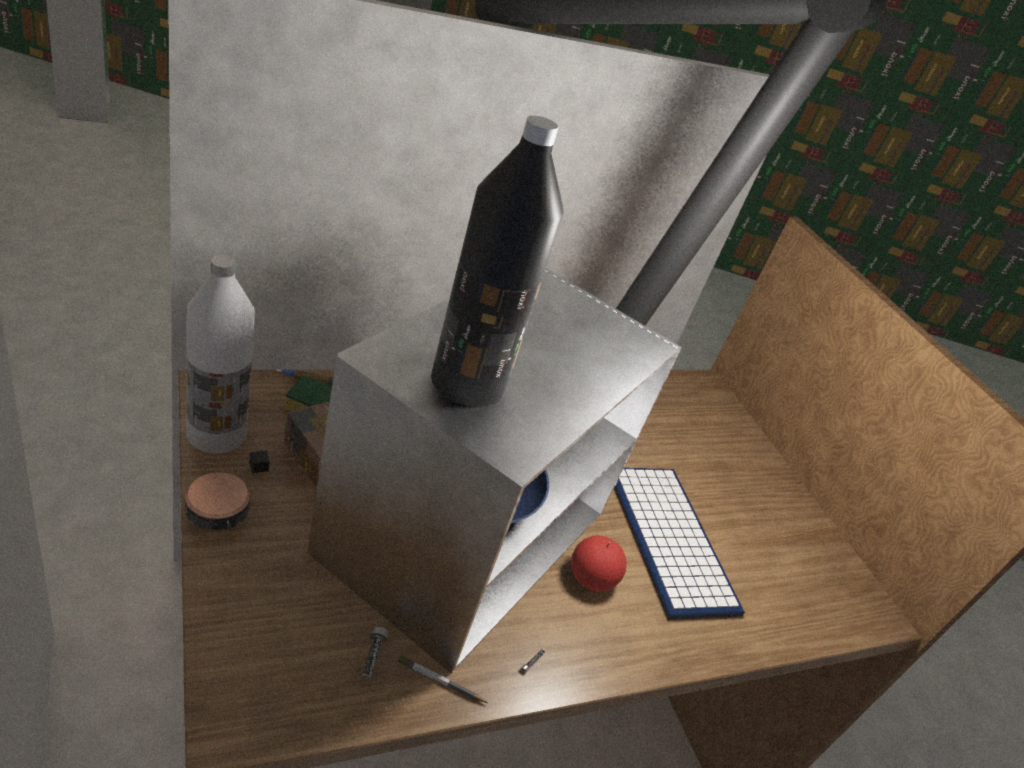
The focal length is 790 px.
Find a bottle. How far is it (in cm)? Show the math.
Location: (219, 360)
Opposite edges: (187, 353), (251, 354)
Size in pixels = √((251 − 187)² + (354 − 353)²) = 64 px
Physical size ≈ 8.4 cm
Depth = focal length × physical size / size in pixels = 790 × 8.4 / 64 = 103.7 cm
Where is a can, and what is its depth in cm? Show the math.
Location: (217, 501)
Opposite edges: (185, 501), (249, 501)
Size in pixels = 249 − 185 = 64 px
Physical size ≈ 8.2 cm
Depth = focal length × physical size / size in pixels = 790 × 8.2 / 64 = 101.2 cm
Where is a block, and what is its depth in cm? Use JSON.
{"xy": [259, 461], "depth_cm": 116.7}
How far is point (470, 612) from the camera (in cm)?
92.7
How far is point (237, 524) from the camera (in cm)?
108.8
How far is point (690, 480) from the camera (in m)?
1.420
